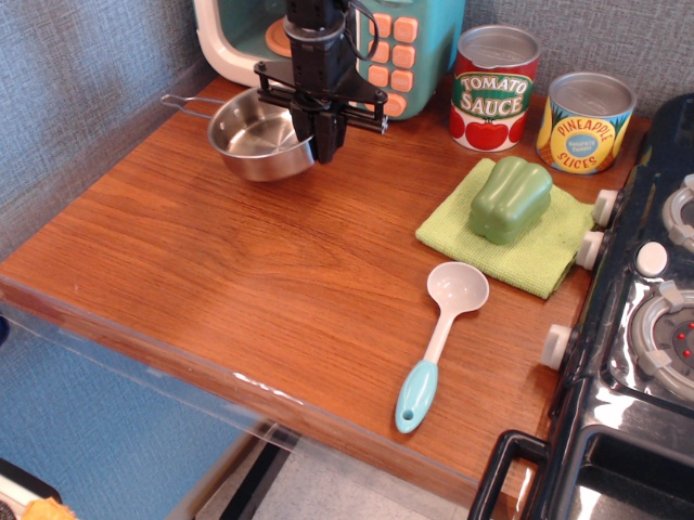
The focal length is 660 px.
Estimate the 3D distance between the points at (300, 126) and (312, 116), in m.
0.014
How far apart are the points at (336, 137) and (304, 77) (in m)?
0.049
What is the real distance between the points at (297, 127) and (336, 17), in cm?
9.0
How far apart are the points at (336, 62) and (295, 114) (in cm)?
5.2
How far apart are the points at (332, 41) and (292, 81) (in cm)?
5.4
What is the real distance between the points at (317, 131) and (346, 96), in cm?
6.2
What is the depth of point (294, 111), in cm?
47.4
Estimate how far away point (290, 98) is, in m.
0.474
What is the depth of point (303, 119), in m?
0.476
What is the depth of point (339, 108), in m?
0.465
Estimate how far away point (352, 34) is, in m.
0.456
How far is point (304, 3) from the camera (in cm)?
40.5
